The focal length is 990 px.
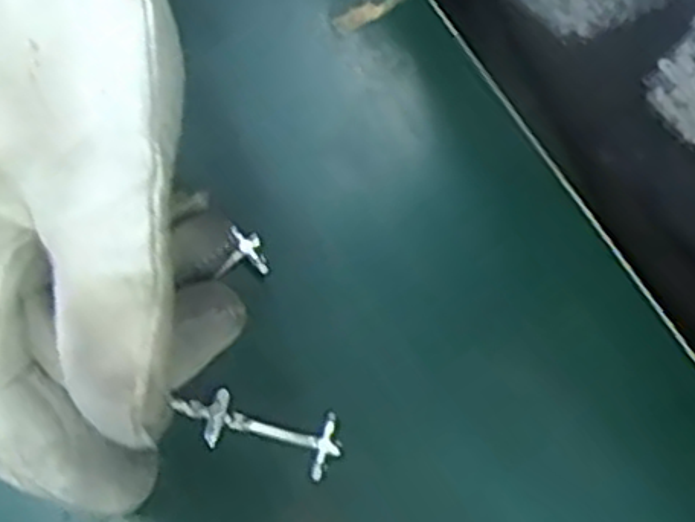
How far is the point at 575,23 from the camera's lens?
36.9cm

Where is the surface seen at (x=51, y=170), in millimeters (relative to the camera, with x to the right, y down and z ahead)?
(-60, -18, 196)

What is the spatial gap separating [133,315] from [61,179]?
0.031m

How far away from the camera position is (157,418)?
20.1cm

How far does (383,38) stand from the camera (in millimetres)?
327

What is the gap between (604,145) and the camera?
0.385 m

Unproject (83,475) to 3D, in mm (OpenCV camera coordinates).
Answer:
(-59, 48, 217)

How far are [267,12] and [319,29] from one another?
0.73 inches

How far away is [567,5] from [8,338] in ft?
0.814

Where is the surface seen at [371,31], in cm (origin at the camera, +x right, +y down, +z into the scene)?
(0.7, -7.5, 32.5)

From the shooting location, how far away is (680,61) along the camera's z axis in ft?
1.162

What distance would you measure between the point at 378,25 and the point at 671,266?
0.491 feet

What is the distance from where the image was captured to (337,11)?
1.060 feet

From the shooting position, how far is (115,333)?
0.197 metres

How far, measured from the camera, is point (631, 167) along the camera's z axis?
38.0 centimetres

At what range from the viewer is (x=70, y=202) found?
196 millimetres
